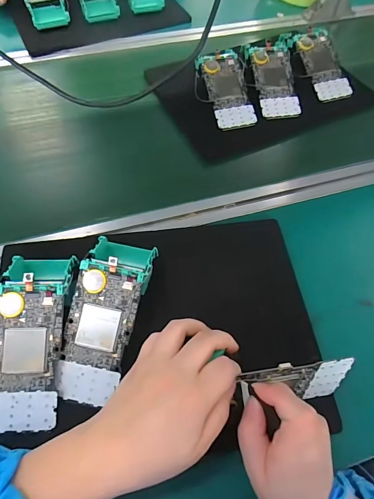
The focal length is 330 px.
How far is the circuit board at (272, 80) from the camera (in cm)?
57.9
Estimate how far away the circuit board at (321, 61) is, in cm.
59.8
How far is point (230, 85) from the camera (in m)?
0.555
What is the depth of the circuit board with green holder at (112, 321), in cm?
35.2
